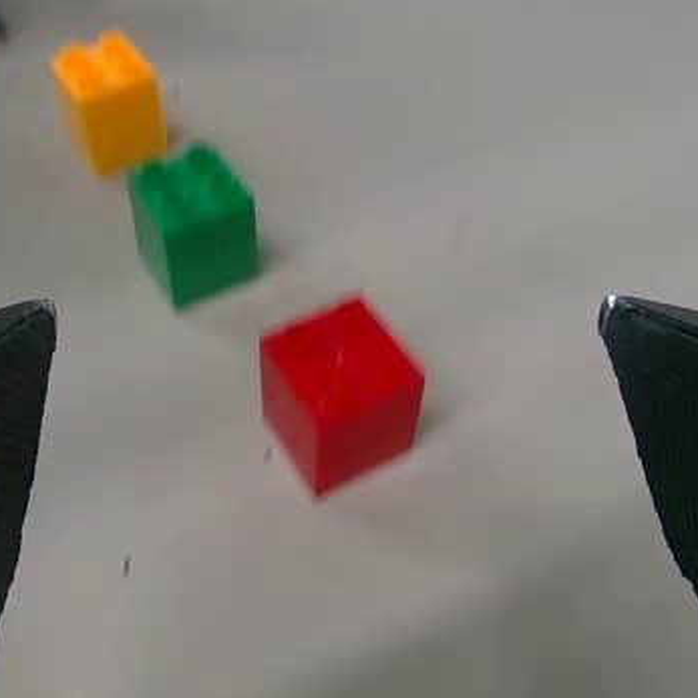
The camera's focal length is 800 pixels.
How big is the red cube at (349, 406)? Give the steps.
Actual span ≈ 4.4 cm
Endpoints: (301, 319), (382, 465)
Span in pixels = √((382 − 301)² + (465 − 319)²) = 167 px
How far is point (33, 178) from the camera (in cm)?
30.1
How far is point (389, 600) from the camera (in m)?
0.185
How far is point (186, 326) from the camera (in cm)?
24.7
